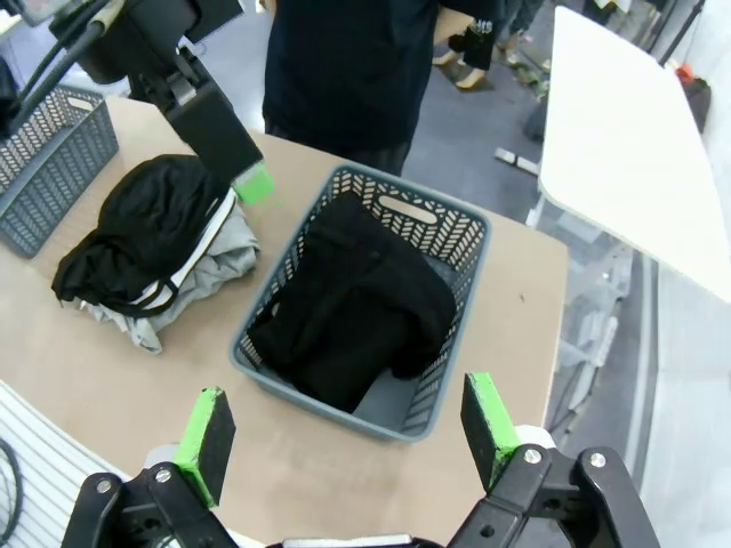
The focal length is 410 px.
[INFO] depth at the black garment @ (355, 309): 434 mm
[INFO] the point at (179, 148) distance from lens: 677 mm
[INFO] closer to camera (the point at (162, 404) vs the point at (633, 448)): the point at (162, 404)
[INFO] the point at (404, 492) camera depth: 472 mm
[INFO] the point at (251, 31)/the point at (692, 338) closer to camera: the point at (692, 338)
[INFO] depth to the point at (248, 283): 576 mm
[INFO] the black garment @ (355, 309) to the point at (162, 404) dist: 290 mm
